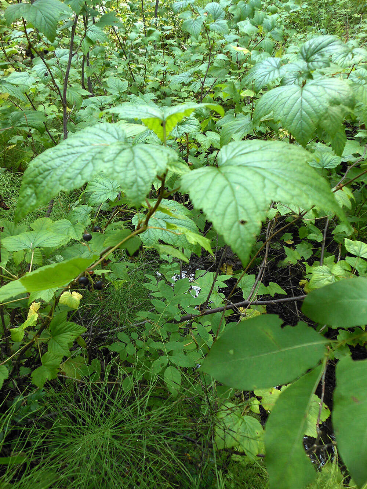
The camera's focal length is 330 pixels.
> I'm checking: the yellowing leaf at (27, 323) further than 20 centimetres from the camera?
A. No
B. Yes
B
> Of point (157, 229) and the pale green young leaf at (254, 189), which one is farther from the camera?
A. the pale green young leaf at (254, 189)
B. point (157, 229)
B
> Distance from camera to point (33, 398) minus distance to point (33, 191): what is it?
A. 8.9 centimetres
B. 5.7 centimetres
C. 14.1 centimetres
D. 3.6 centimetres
C
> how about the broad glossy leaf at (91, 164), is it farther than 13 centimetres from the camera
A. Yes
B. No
A
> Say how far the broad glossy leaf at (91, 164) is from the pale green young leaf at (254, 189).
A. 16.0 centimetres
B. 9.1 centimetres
B
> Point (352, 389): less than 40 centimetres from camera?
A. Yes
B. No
A
